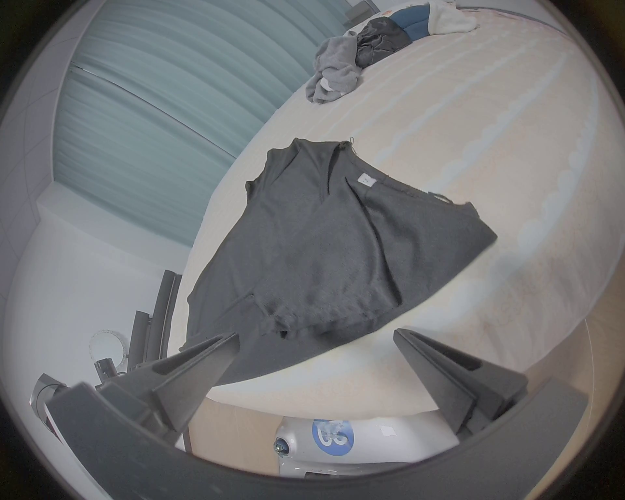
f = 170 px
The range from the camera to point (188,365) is 1.9 inches.
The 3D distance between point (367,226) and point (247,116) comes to 63.7 inches.
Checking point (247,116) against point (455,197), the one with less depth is point (455,197).
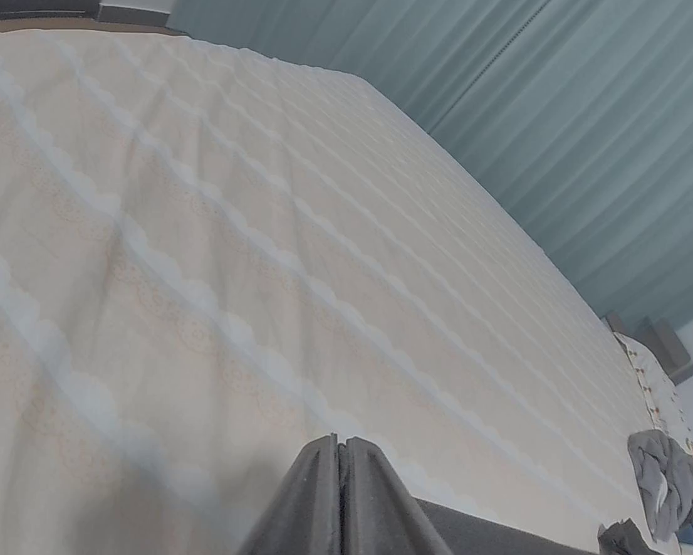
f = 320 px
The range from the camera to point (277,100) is 17.2 inches.
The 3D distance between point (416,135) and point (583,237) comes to 38.2 inches.
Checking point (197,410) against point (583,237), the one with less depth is point (197,410).
